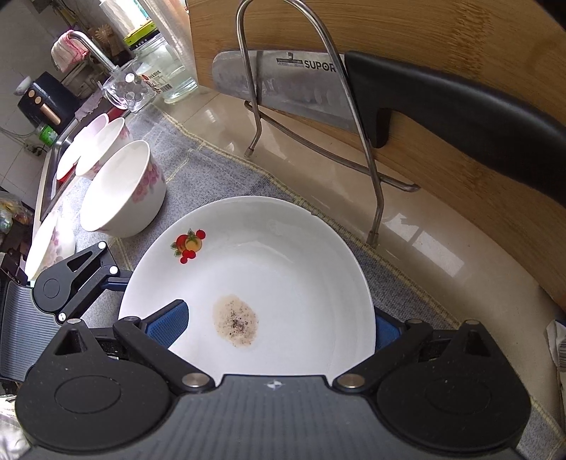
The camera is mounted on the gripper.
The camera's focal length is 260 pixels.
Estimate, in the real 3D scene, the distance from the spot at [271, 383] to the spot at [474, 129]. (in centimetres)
10.2 cm
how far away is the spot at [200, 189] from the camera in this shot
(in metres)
0.243 m
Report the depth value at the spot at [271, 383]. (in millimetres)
57 mm
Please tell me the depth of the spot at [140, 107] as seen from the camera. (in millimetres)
429 mm
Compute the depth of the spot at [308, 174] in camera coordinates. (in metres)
0.212 m
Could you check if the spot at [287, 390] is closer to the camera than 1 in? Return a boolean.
False
